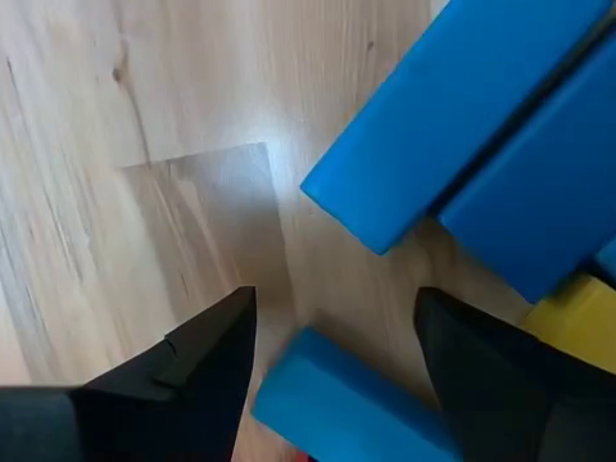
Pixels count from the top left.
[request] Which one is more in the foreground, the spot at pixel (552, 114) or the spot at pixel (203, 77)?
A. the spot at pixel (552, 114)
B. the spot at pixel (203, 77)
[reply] A.
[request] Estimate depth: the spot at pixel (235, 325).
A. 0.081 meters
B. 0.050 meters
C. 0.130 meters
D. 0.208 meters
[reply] A.
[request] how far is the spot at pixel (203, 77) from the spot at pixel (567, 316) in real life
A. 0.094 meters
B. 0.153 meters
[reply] A.
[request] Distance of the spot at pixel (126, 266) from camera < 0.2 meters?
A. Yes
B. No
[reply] A.
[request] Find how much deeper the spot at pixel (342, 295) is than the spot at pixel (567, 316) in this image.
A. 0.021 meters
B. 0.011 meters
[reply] A.
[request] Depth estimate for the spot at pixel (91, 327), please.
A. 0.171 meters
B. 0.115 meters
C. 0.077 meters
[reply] B.
